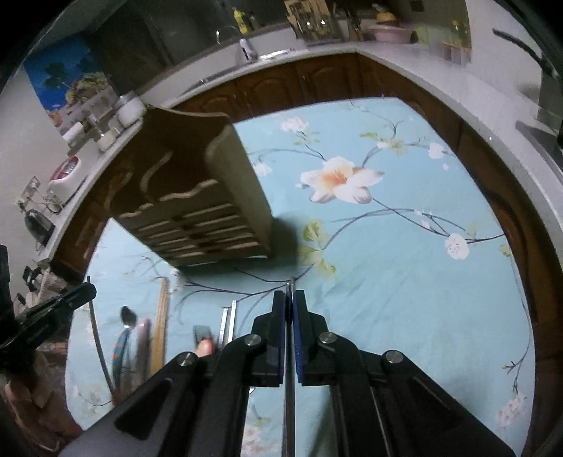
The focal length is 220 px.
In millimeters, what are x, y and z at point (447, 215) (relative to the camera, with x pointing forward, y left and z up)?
(200, -187, 30)

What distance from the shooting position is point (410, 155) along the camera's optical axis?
10.50 inches

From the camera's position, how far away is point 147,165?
197mm

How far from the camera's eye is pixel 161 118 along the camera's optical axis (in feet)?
0.524

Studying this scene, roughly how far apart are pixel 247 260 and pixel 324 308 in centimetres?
10.5

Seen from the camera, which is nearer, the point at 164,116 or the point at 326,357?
the point at 326,357

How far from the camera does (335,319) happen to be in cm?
18.3

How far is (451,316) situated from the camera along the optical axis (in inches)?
5.74

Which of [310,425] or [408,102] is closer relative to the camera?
[310,425]

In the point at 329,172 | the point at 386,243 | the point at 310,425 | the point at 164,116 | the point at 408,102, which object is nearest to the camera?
the point at 310,425

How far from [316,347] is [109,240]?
0.533 metres

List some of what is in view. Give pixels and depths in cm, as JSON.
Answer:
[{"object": "spoon", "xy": [127, 318], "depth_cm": 24.1}]

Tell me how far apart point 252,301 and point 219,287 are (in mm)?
48

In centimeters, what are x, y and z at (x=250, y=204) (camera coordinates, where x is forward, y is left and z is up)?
(19.9, 3.3, 3.5)

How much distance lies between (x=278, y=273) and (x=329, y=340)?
0.495 feet

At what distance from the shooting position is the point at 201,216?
0.603 feet

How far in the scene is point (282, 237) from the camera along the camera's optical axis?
0.822 feet

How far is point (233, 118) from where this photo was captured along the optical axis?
118.1 centimetres
